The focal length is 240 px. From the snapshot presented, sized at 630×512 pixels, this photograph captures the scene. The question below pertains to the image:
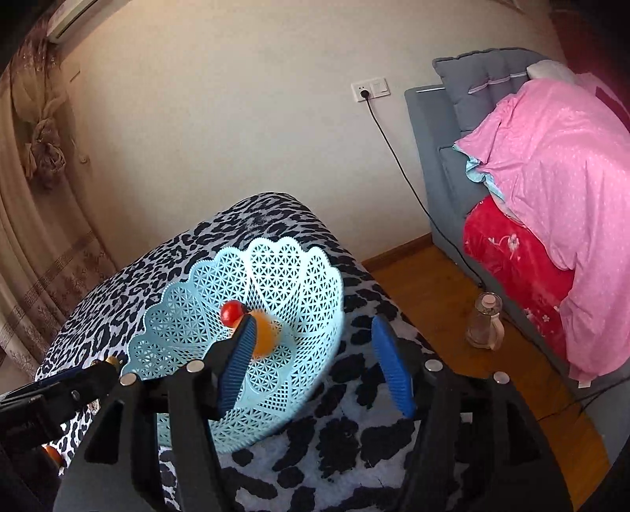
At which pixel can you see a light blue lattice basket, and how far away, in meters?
(189, 315), 0.243 meters

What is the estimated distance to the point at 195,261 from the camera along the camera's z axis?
15.56 inches

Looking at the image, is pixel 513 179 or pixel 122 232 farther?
pixel 122 232

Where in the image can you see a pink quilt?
(551, 177)

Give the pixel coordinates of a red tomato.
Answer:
[231, 311]

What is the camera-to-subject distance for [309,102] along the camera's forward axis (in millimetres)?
870

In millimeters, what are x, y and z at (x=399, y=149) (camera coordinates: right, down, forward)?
(421, -523, 1027)

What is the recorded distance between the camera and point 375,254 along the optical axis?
1.28 metres

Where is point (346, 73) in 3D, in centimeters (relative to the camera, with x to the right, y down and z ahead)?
(15.0, -80.3, 82.3)

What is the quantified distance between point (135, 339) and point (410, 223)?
129.0 cm

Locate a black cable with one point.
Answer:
(399, 166)

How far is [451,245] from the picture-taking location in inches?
42.65

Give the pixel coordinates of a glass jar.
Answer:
[484, 323]

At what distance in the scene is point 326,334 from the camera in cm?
16.9

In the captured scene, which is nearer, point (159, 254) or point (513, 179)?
point (159, 254)

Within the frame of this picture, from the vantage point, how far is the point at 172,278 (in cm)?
37.7

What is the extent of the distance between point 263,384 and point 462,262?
1.16 meters

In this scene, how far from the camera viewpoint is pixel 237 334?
0.324 feet

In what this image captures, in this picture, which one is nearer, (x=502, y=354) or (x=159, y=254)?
(x=159, y=254)

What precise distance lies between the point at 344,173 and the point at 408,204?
1.293ft

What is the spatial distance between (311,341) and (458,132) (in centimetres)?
114.8

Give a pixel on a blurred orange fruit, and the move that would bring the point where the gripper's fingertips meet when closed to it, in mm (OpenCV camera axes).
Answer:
(265, 339), offset (-39, 29, 58)

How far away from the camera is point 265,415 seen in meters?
0.14
